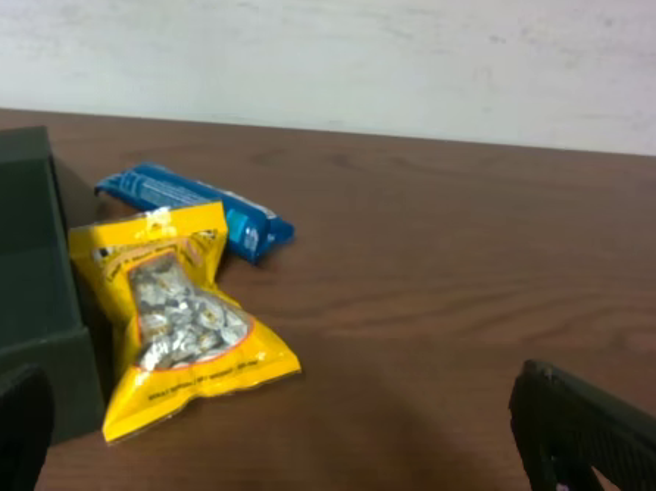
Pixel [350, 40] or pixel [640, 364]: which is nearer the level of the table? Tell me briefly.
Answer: Pixel [640, 364] is lower.
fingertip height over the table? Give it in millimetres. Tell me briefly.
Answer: I'd estimate 163 millimeters.
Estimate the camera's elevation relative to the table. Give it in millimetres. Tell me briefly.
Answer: It's 246 millimeters up.
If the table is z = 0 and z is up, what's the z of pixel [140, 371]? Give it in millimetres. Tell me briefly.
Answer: Its height is 29 millimeters.
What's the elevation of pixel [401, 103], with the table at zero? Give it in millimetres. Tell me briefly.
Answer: Its height is 44 millimeters.
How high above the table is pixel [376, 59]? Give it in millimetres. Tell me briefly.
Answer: It's 94 millimeters up.
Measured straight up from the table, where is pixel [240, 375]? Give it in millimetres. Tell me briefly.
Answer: It's 19 millimeters up.
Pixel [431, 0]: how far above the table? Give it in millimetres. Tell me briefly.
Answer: It's 164 millimeters up.
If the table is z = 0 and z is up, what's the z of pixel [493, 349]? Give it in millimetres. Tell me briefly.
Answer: Its height is 0 millimeters.
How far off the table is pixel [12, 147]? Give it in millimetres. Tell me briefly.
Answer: Its height is 79 millimeters.
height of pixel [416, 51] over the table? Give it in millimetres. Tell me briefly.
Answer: It's 107 millimeters up.
